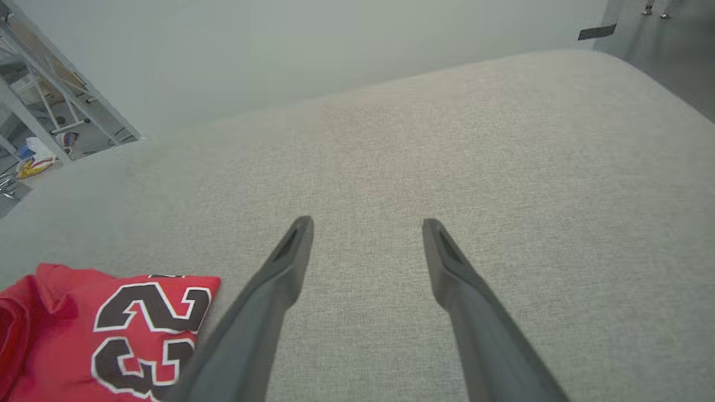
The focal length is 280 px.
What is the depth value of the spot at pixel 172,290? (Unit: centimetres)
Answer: 22.0
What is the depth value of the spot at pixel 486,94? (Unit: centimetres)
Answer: 32.8
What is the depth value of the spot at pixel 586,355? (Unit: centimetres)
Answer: 15.6
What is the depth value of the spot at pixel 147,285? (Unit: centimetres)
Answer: 22.2
